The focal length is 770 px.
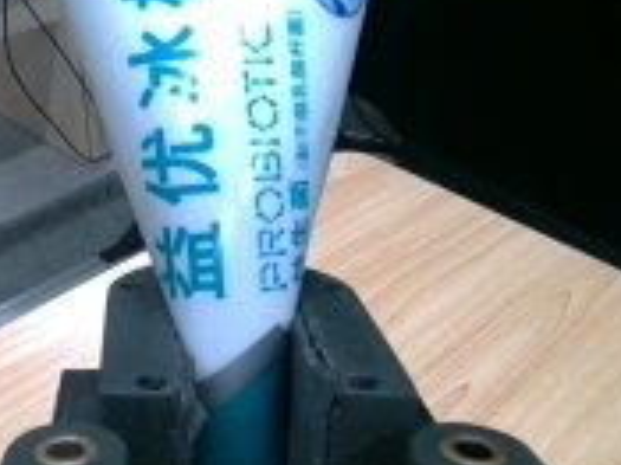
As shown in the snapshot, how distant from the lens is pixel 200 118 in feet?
0.270

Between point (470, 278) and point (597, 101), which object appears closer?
point (470, 278)

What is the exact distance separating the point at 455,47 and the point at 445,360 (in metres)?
1.058

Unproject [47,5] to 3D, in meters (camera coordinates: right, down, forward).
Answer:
(-0.484, -0.423, 1.390)

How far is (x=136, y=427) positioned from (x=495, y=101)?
1.347m

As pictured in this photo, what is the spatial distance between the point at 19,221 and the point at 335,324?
1.445 m

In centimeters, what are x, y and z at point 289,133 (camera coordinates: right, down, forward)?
(-0.3, -1.1, 8.5)

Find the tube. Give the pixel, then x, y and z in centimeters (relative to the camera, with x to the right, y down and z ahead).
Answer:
(211, 111), at (-1.1, -1.3, 8.2)

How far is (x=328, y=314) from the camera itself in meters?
0.093

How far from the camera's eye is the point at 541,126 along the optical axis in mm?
1324

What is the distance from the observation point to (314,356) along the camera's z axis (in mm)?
85

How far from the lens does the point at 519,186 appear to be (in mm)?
1414

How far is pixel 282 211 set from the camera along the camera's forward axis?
87 millimetres

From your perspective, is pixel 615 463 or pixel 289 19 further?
pixel 615 463

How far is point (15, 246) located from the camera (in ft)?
4.468

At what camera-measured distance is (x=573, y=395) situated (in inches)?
14.93

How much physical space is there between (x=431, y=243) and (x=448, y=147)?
41.06 inches
